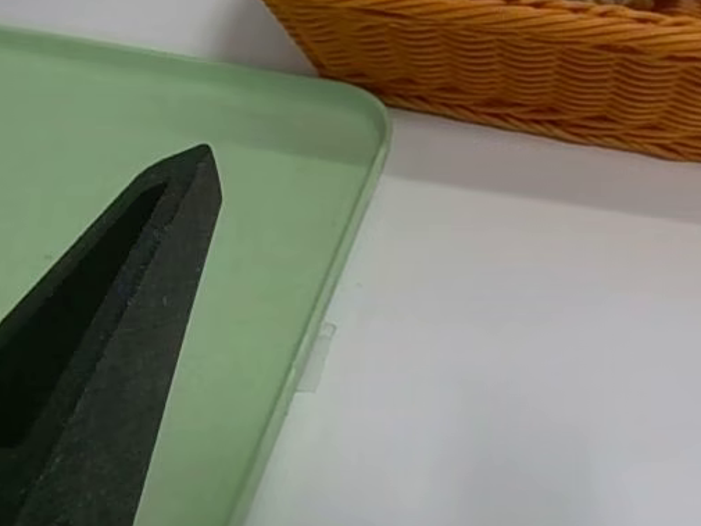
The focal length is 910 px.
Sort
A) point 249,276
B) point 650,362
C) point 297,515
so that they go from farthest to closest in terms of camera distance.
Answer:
point 249,276 > point 650,362 > point 297,515

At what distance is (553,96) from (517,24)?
0.201ft

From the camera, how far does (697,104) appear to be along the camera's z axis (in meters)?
0.353

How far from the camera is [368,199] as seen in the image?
1.265ft

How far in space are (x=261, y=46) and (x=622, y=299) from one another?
0.759 ft

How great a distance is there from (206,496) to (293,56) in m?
0.243

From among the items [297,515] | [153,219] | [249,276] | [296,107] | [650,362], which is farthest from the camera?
[296,107]

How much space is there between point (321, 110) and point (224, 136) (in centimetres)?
4.6

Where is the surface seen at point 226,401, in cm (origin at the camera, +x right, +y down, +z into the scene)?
(-4.1, 4.8, 32.4)

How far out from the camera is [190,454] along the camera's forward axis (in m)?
0.310

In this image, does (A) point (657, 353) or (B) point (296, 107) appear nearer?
(A) point (657, 353)

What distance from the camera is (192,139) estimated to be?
41.9cm

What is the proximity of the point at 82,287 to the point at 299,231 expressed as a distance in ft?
0.903

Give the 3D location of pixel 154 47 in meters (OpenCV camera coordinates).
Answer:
(-0.097, -0.109, 0.470)

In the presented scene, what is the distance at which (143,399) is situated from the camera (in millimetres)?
108

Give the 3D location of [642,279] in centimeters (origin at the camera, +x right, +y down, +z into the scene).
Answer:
(11.9, 0.7, 35.7)

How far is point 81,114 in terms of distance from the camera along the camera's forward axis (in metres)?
0.434

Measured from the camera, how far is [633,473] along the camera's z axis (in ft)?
0.977

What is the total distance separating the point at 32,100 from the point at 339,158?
0.490 feet

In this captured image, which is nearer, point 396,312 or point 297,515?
point 297,515

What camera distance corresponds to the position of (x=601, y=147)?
0.406 meters

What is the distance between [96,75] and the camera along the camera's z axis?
45.4 cm

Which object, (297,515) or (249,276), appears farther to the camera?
(249,276)
